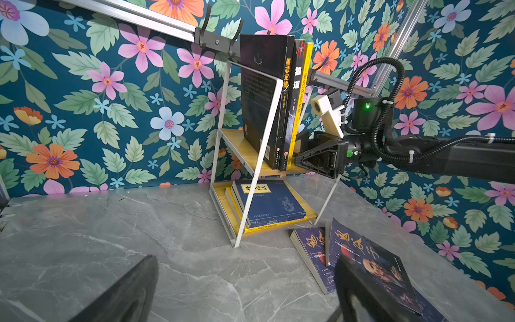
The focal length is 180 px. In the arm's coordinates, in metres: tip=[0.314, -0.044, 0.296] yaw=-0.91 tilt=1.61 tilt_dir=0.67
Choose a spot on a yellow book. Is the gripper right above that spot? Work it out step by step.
Yellow book: pixel (310, 44)
Where the gripper would land: below the image
Offset right in the image: about 0.063 m
Offset up in the image: about 0.235 m
Image right, in the arm's axes = (cos(yaw), sin(yaw)) = (cos(-0.91), sin(-0.91)) = (0.614, -0.790)
Image up, in the arm's axes = (-sin(yaw), cos(yaw)) = (0.790, 0.614)
Move = offset right * image right + offset up * image up = 0.063 * (0.614, -0.790) + 0.235 * (0.790, 0.614) = (0.224, 0.095) m
Goal = tip + move = (0.314, -0.044) + (0.224, 0.095) = (0.538, 0.051) m
Length of the move = sqrt(0.224^2 + 0.095^2) = 0.243 m
Lined up (within 0.02 m)? 0.243 >= 0.02, so no
